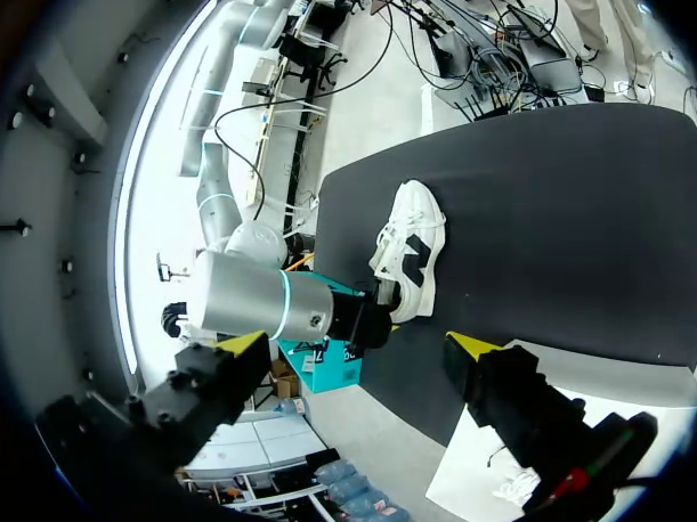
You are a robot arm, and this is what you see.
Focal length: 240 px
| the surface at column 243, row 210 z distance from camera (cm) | 301.2 |
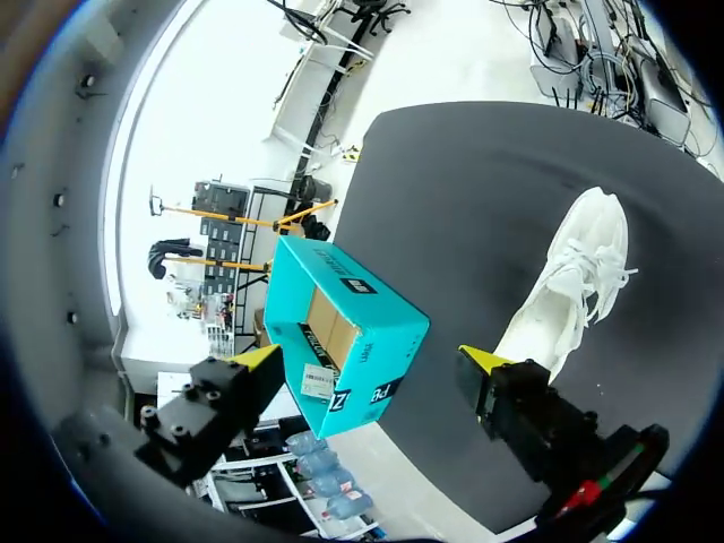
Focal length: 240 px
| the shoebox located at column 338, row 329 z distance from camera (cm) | 60.2 |
